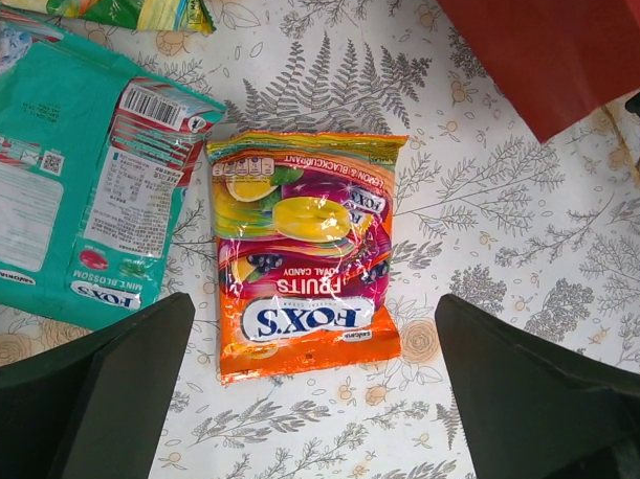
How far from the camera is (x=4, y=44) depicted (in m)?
0.238

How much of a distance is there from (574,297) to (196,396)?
0.339 meters

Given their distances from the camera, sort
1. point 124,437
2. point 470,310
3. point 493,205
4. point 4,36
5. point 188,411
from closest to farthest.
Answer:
point 124,437
point 470,310
point 4,36
point 188,411
point 493,205

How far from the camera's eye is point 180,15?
0.813 ft

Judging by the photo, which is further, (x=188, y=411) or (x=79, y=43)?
(x=188, y=411)

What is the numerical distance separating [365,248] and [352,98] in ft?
0.362

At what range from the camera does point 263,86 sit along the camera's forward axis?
0.285 metres

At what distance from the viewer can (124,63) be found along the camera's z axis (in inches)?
10.03

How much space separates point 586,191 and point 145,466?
0.387 metres

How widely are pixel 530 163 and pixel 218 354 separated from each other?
0.968 feet

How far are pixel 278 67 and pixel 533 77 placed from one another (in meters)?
0.163

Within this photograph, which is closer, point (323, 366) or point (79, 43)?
point (79, 43)

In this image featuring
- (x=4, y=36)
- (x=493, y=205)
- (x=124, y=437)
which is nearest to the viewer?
(x=124, y=437)

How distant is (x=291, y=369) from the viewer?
0.303 metres

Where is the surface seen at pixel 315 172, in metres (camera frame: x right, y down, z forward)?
(-0.003, -0.045, 0.274)

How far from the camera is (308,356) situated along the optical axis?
306 mm

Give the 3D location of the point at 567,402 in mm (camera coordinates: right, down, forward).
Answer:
(44, 29, 71)

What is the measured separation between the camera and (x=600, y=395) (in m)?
0.063

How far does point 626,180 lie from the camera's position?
362 mm

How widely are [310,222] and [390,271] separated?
8.7 centimetres

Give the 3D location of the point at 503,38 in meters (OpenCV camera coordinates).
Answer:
(0.106, -0.117, 0.236)

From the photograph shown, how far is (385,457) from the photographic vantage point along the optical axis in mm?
346

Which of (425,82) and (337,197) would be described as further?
(425,82)
